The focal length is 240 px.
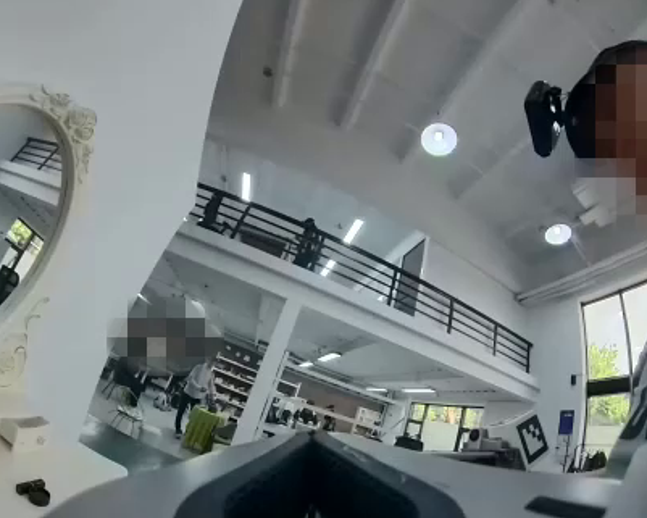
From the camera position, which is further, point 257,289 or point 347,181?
point 347,181

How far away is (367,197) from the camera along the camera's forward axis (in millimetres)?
4930

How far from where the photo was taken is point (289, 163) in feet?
15.668

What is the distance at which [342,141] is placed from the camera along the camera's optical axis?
496.1 centimetres

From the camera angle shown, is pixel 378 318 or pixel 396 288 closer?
pixel 378 318

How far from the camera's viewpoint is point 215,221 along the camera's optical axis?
3.680 metres

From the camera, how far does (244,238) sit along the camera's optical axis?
3.664m

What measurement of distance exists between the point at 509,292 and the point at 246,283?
19.226 ft

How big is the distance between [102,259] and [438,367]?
14.401 ft

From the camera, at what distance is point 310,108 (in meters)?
4.943

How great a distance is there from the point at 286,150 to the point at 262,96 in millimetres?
1439

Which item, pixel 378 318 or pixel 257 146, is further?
pixel 257 146

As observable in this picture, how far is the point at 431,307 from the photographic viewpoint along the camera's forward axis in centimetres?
404.6

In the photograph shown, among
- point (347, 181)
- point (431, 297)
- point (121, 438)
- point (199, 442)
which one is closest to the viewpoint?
point (121, 438)

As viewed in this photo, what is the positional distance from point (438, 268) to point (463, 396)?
3187 millimetres

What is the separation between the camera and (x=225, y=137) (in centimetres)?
457.4

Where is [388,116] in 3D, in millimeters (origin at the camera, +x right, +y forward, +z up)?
(1243, 4561, 2773)

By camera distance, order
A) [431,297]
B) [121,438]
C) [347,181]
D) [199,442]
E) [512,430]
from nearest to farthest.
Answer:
[512,430] → [121,438] → [199,442] → [431,297] → [347,181]

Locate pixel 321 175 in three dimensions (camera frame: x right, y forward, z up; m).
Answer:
(-0.021, 4.857, 1.659)

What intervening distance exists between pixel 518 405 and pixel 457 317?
2.602 metres

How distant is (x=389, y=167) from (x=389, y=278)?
94.32 inches

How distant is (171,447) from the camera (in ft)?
8.044

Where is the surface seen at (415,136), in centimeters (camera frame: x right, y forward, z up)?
(179.5, 465.8, 246.0)
